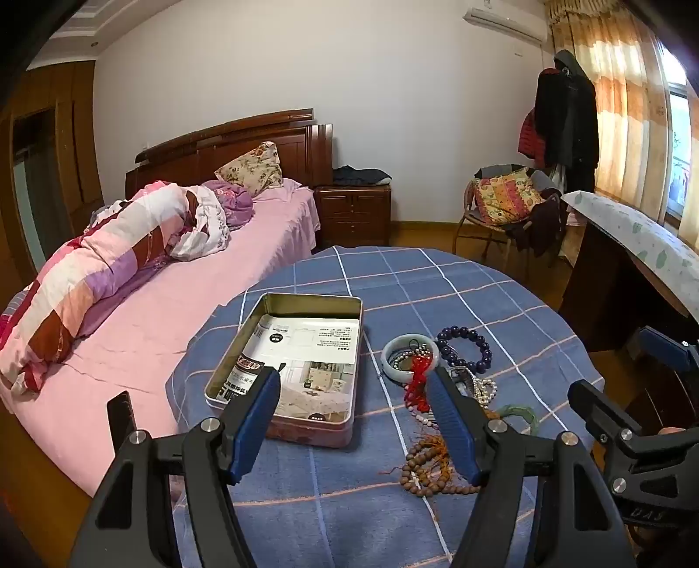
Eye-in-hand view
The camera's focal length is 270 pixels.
Seen from the camera, the spot at pixel 409,278 lies at a depth of 19.3in.
The distance from the camera to the spot at pixel 412,129 is 71.0in.
The spot at pixel 194,188 lies at roughly 43.1in from the camera.
Between the spot at pixel 412,129 and the spot at pixel 409,278, the distance is 75.2in.
The segment joining the spot at pixel 387,499 and the spot at pixel 147,405 has a length of 19.6in.
Of the spot at pixel 387,499 and the spot at pixel 153,388, the one sitting further away is the spot at pixel 153,388.
